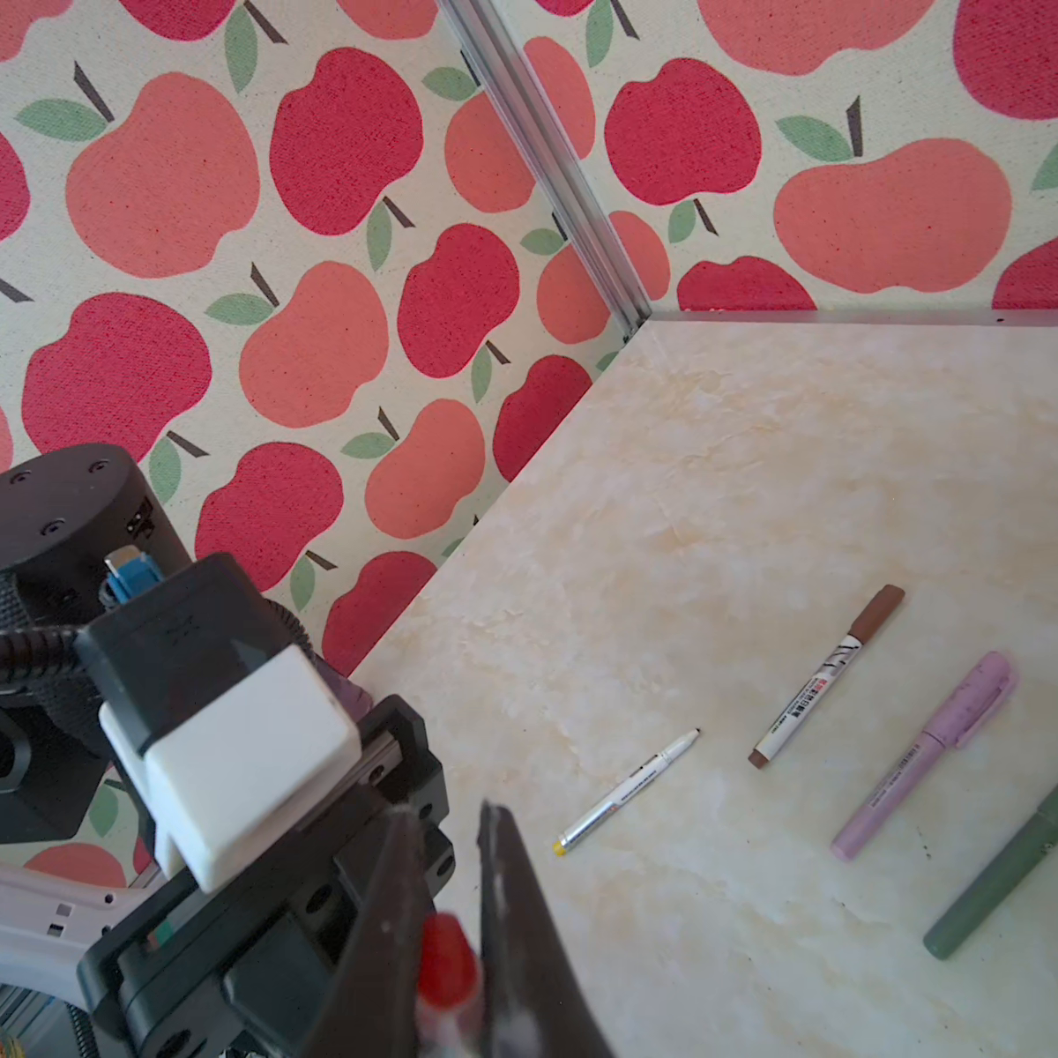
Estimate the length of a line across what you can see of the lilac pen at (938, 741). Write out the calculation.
True size ≈ 13.7 cm
Opposite edges: (836, 855), (1009, 662)
Size in pixels = √((1009 - 836)² + (855 - 662)²) = 259 px
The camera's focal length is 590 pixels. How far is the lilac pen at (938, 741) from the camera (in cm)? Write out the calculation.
Distance = focal length · true size / size in pixels = 590 · 13.7 / 259 = 31.2 cm
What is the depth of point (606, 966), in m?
0.36
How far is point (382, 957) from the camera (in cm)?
6.4
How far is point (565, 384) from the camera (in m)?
0.84
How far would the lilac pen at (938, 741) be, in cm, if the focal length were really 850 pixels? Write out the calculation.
Distance = focal length · true size / size in pixels = 850 · 13.7 / 259 = 45.0 cm
